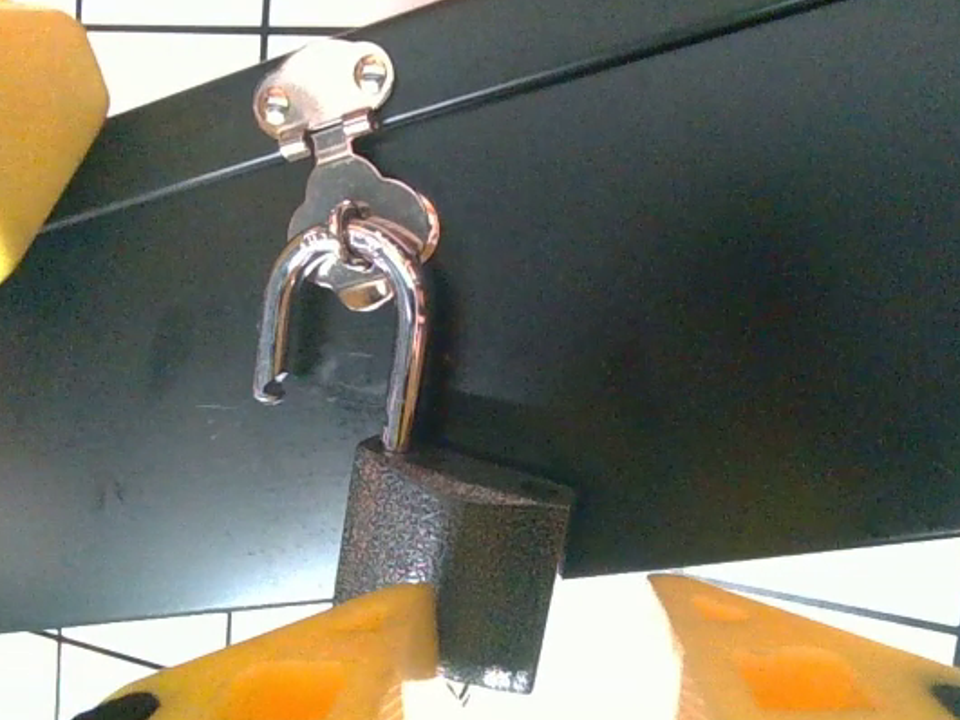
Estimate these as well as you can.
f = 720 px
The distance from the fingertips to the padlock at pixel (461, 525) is 0.6 in.
